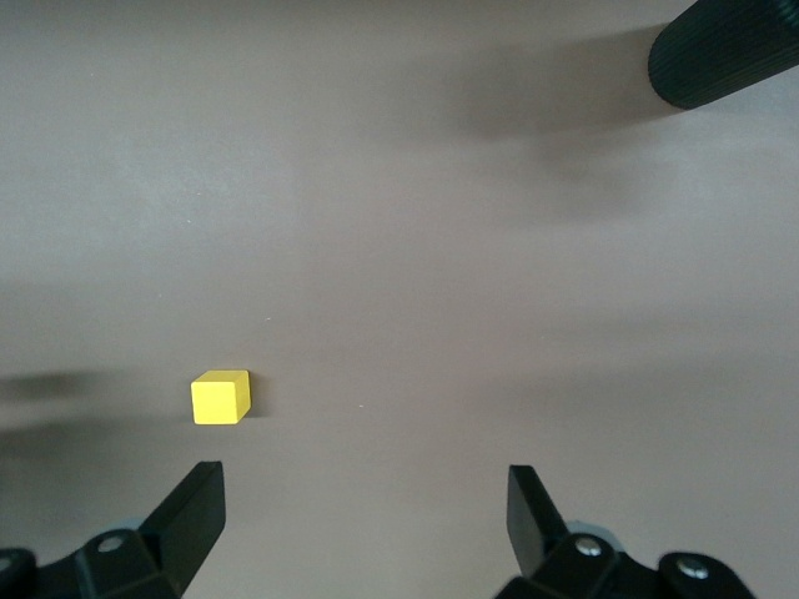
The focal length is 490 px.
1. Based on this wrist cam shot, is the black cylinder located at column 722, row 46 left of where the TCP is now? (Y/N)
N
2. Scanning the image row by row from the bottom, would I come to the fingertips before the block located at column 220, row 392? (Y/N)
Y
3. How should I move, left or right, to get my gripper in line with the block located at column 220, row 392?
left
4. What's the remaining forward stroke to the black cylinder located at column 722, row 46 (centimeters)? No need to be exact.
26cm
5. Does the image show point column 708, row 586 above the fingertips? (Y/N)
N
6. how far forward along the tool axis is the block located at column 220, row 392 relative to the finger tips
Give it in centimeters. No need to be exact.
36cm
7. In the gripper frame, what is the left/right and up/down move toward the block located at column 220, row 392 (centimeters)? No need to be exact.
left 19cm, down 8cm
